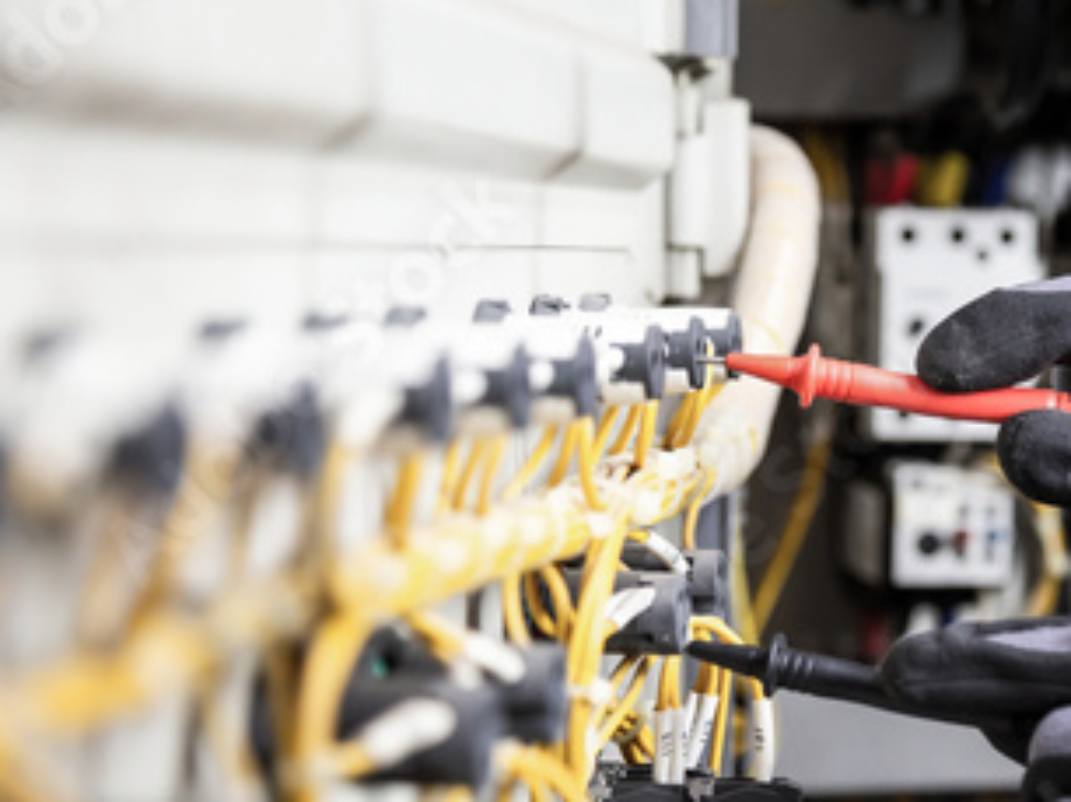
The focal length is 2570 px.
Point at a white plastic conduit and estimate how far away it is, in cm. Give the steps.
Pixel: (764, 299)
Edge pixels: (729, 488), (792, 141)
Apparent size = sqrt((792 - 729)^2 + (488 - 141)^2) = 353 px
Physical size ≈ 12.3 cm
Distance = focal length * physical size / apparent size = 2570 * 12.3 / 353 = 89.5 cm
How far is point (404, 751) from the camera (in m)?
0.477
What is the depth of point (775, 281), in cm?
88.7
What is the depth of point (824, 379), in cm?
66.8
